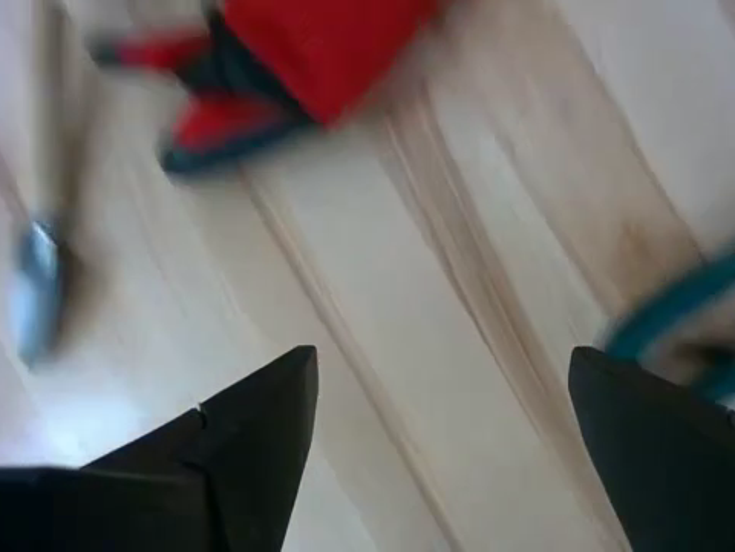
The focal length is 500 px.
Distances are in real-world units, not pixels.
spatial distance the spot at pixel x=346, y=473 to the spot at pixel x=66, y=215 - 19.2 centimeters.
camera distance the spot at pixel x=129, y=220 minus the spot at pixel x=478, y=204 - 4.9 centimeters.
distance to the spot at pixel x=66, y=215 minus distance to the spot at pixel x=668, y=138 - 8.2 centimeters.
